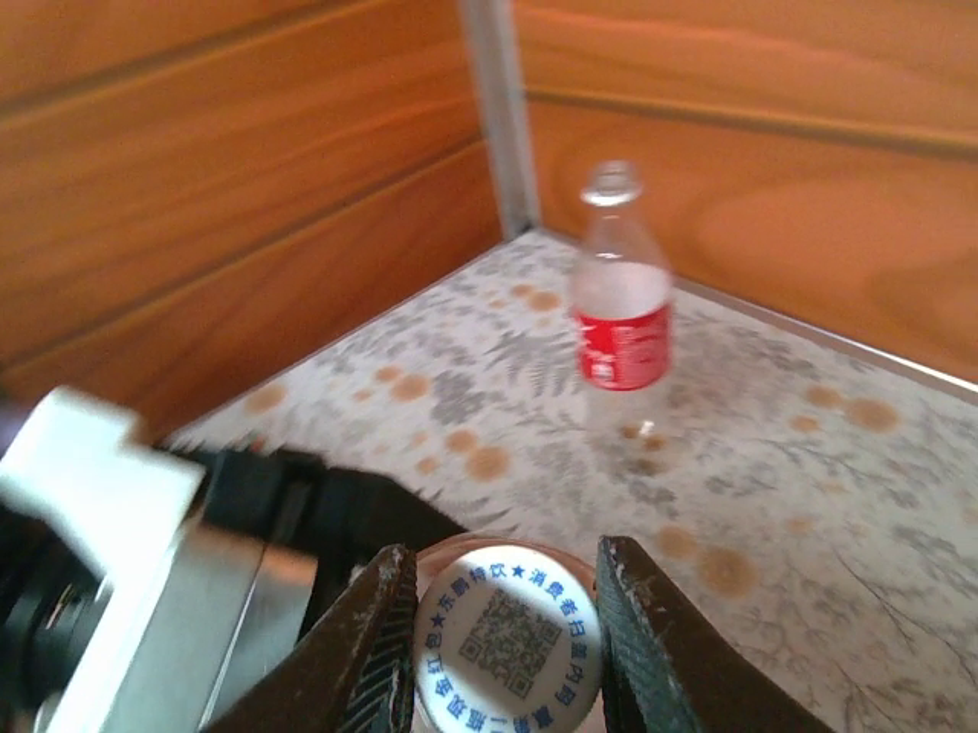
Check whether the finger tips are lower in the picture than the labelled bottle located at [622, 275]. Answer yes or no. Yes
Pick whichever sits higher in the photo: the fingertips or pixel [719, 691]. The fingertips
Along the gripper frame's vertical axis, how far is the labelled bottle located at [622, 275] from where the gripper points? Down by 46mm
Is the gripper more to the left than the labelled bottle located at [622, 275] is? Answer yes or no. Yes
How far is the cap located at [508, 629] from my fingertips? 30mm
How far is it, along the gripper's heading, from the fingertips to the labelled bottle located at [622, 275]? 299mm
